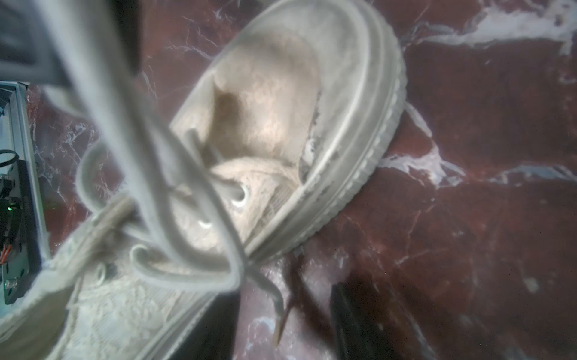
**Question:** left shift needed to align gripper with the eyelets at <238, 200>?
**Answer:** Yes.

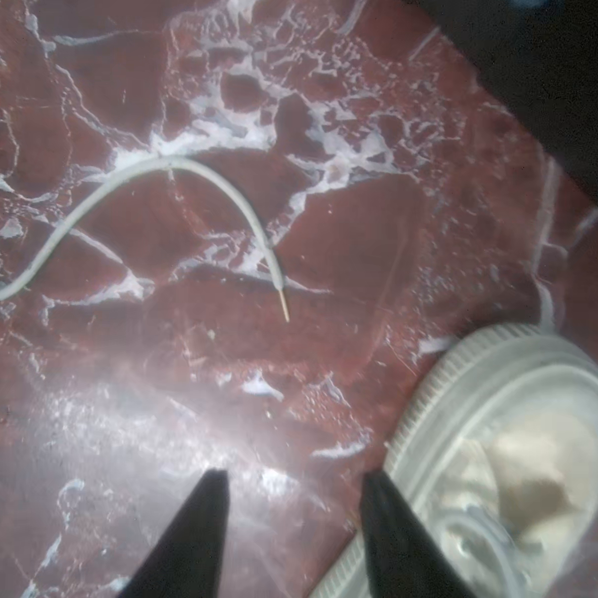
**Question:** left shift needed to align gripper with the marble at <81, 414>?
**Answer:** Yes.

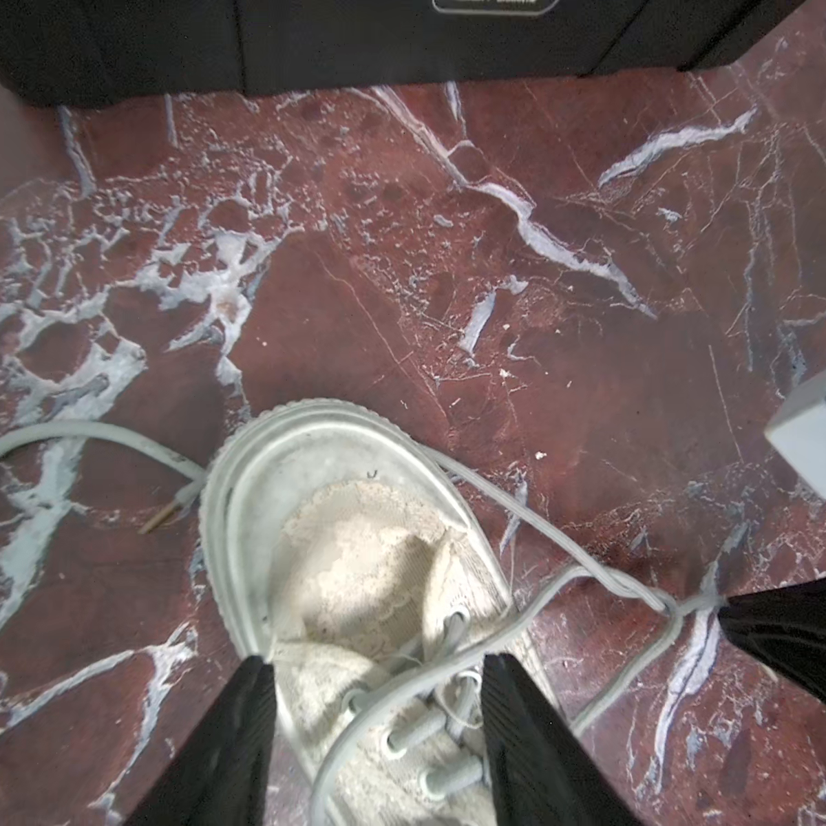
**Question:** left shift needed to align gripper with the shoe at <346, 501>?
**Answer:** Yes.

